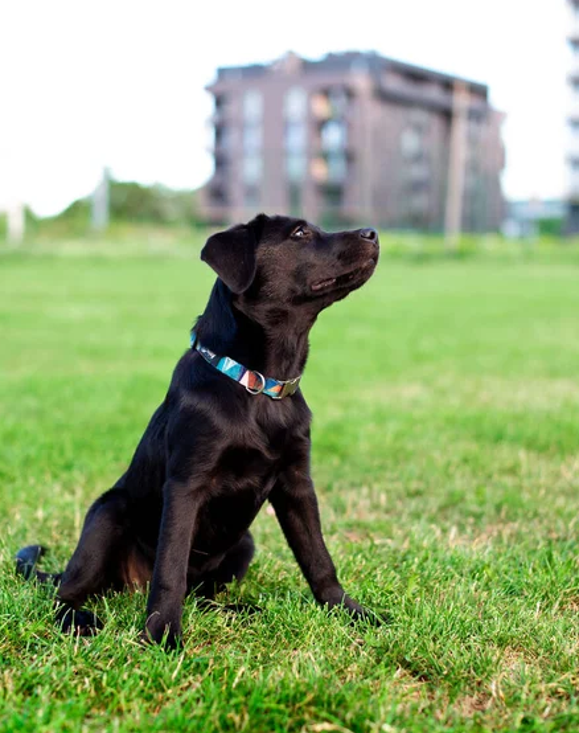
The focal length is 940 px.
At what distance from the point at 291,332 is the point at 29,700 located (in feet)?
4.40

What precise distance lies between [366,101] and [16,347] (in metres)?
52.3

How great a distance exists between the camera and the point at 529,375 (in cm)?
893

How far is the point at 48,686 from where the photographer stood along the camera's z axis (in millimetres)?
2379

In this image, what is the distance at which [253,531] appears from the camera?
421cm

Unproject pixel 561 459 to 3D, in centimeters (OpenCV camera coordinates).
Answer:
(161, 55, 557)

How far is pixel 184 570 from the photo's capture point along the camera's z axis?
9.20 feet

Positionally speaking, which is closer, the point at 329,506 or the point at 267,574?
the point at 267,574

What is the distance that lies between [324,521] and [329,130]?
59.2 metres

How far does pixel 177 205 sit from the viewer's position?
7166 cm

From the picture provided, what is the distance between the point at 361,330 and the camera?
12735 millimetres

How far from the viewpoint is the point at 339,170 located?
61.5m

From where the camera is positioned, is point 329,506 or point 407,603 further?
point 329,506

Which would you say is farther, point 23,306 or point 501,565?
point 23,306

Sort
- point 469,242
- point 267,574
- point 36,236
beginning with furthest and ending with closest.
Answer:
1. point 36,236
2. point 469,242
3. point 267,574

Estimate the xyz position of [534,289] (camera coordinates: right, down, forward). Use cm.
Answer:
(551, -174, 2109)

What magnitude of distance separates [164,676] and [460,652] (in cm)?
84

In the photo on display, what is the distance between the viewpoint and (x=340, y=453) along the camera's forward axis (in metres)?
5.74

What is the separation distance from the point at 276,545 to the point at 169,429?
46.9 inches

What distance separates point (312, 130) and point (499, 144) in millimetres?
25246

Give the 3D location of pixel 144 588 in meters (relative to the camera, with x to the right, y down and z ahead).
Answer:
(-0.50, 0.77, 3.25)

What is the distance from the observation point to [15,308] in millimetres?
15087

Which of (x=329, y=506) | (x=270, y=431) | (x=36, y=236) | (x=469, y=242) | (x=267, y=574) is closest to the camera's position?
(x=270, y=431)
